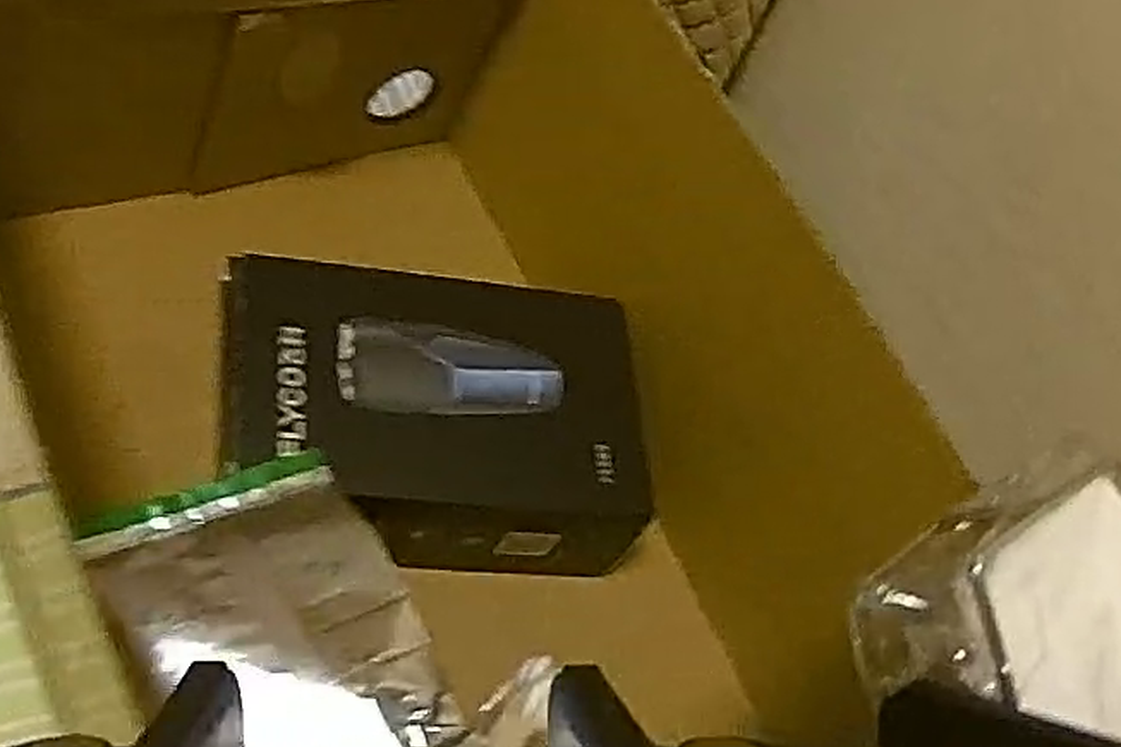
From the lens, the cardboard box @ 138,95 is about 377 mm away.
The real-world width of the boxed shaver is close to 86 mm.
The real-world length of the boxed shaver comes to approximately 124 mm.
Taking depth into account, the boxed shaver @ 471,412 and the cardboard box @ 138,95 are 139 mm apart.
